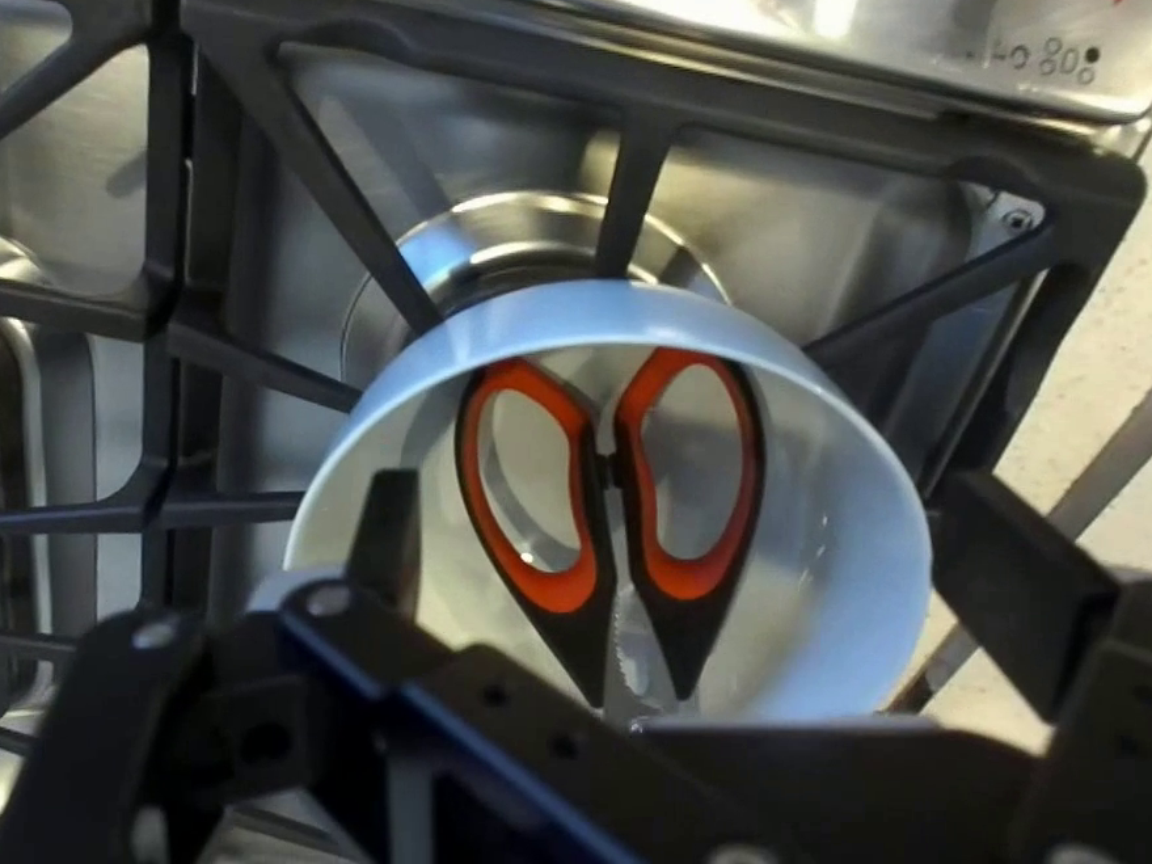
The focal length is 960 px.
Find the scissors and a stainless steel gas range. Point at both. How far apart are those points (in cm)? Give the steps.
Scissors: at (686, 586), depth ≈ 29.5 cm
Stainless steel gas range: at (85, 173), depth ≈ 35.8 cm
Gap across the image ≈ 25.4 cm
Depth gap = 35.8 − 29.5 = 6.3 cm
Total distance = √(gap across the image² + depth gap²) = √(25.4² + 6.3²) = 26.2 cm
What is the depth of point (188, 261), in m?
0.315
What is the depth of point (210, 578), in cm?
39.2
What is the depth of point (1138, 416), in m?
0.358
